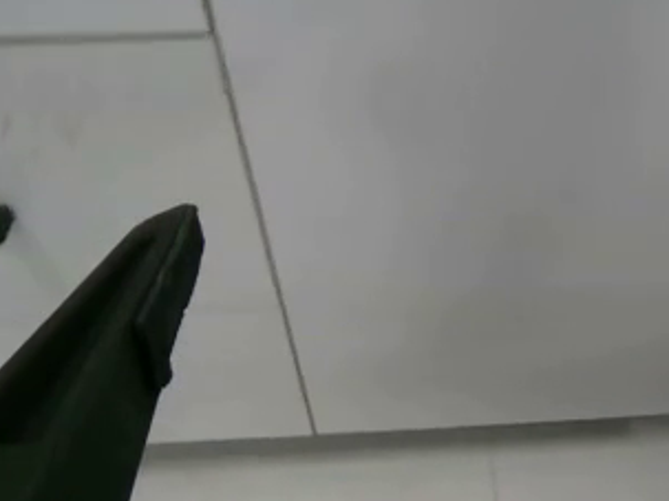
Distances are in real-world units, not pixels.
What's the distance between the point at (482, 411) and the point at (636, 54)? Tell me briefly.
Somewhere around 36.5 centimetres.
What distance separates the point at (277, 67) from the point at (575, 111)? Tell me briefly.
The distance is about 15.1 centimetres.
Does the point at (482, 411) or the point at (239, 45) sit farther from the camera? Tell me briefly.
The point at (482, 411) lies farther out.
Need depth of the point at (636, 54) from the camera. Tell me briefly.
33.3 centimetres from the camera.
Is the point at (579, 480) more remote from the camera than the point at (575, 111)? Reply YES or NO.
YES
